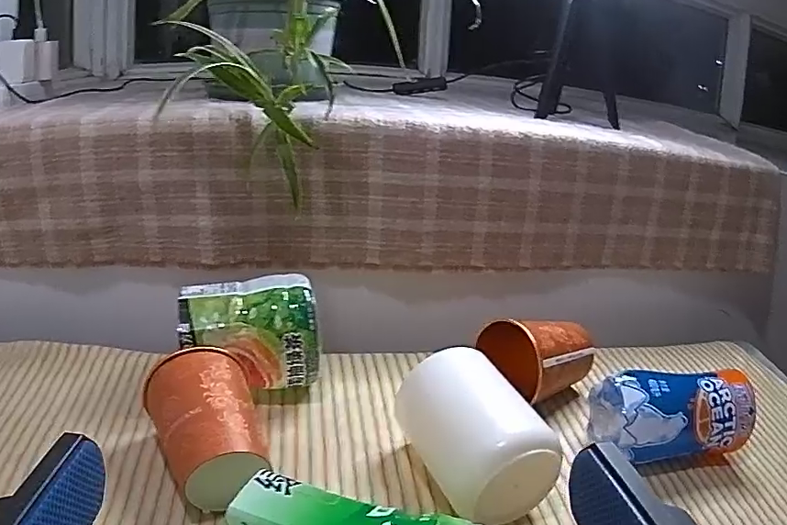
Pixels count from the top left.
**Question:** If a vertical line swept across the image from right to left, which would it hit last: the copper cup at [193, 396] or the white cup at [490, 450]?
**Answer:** the copper cup

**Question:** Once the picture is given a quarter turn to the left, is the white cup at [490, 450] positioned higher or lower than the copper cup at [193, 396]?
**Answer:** higher

